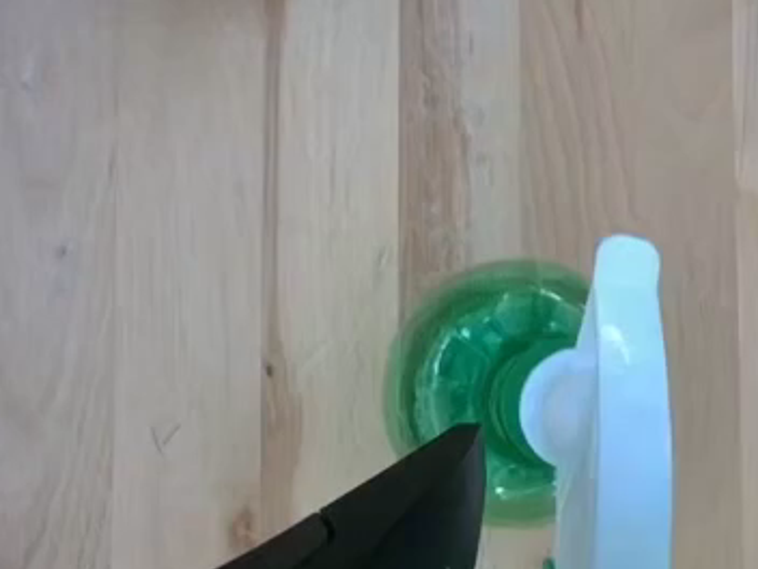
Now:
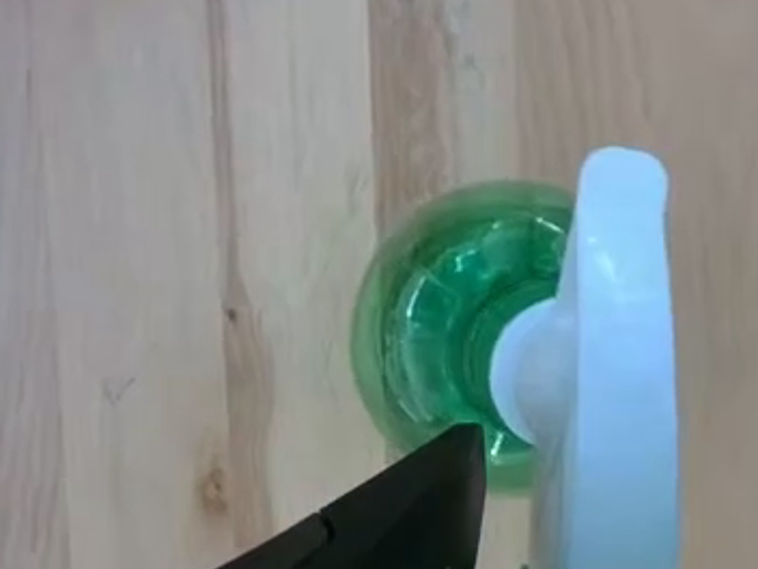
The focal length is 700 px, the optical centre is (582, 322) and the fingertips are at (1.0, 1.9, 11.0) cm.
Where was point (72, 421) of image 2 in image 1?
[121, 463]
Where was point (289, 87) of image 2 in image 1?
[329, 177]
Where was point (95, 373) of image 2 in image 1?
[146, 421]
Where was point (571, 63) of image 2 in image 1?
[567, 161]
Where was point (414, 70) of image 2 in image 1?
[435, 165]
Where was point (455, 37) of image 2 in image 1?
[469, 138]
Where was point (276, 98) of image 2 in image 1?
[318, 185]
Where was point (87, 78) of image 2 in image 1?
[159, 166]
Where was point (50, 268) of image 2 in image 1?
[113, 328]
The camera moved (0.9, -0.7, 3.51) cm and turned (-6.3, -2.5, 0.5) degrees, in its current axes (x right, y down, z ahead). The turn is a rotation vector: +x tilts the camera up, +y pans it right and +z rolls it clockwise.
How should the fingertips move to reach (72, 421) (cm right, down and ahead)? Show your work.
In image 1: (121, 463)
Lens distortion: small
Without the rotation = (121, 463) rotated by (6.3, 2.5, -0.5) degrees = (171, 385)
Shift in x = 171 - 72 = 99 px
Pixels from centre = 171 - 582 = -411 px
Depth = (focal length × move right - pixels from centre × move ahead) / shift = (700 × 0.9 - (-411) × 3.51) / 99 = (630 - (-1442.61)) / 99 = 2072.61 / 99 = 20.9 cm
Right of the camera ≈ -15.5 cm
Down from the camera ≈ 3.0 cm
From the fingertips = (right, down, depth) - fingertips = (-15.5, 3.0, 20.9) - (1.0, 1.9, 11.0) = (-16.5, 1.1, 9.9) cm
Is that point where the fingertips would close? no
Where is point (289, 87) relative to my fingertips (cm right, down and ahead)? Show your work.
In image 1: (329, 177)
Lens distortion: small
Without the rotation = (329, 177) rotated by (6.3, 2.5, -0.5) degrees = (355, 99)
Shift in x = 355 - 289 = 66 px
Pixels from centre = 355 - 582 = -227 px
Depth = (focal length × move right - pixels from centre × move ahead) / shift = (700 × 0.9 - (-227) × 3.51) / 66 = (630 - (-796.77)) / 66 = 1426.77 / 66 = 21.6 cm
Right of the camera ≈ -9.2 cm
Down from the camera ≈ -7.4 cm
From the fingertips = (right, down, depth) - fingertips = (-9.2, -7.4, 21.6) - (1.0, 1.9, 11.0) = (-10.2, -9.3, 10.6) cm
Is that point where the fingertips would close? no
